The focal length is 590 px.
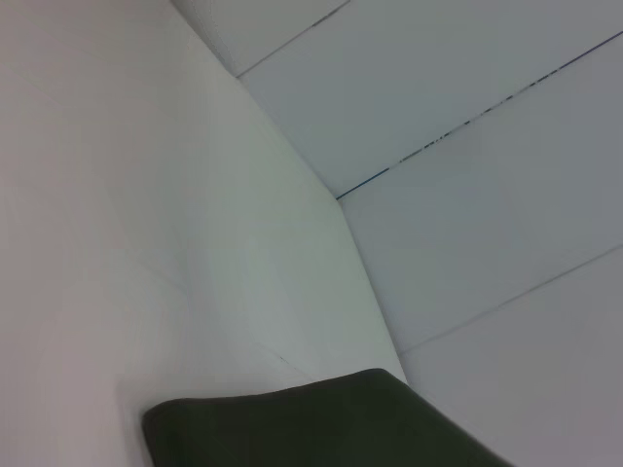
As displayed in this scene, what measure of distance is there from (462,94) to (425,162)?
144 mm

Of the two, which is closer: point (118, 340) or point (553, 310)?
point (118, 340)

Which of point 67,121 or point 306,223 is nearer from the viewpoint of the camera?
point 67,121

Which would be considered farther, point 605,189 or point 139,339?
point 605,189

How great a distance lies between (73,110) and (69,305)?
17.9 centimetres

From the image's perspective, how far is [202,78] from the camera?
785 millimetres

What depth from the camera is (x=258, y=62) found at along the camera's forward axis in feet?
3.091

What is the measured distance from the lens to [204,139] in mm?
671

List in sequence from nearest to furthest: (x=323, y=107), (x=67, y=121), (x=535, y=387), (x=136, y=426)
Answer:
(x=136, y=426), (x=67, y=121), (x=535, y=387), (x=323, y=107)

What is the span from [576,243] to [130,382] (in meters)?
0.784

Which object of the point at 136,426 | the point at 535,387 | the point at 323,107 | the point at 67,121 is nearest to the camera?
the point at 136,426

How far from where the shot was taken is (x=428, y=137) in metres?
1.136

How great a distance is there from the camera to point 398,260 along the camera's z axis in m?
1.089

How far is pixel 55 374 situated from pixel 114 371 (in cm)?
4.3

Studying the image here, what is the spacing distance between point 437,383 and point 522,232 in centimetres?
28.4

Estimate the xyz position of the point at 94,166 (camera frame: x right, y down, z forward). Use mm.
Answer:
(-150, -50, 426)

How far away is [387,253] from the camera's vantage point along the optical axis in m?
1.108

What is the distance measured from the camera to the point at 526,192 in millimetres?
1005

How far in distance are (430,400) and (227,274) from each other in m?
0.535

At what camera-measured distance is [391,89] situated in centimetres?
103.5

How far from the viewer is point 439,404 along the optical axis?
0.930 meters

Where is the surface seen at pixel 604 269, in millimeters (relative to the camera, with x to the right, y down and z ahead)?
(443, 49, 884)

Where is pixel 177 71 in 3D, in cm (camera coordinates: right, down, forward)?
(-15.0, -19.7, 70.6)
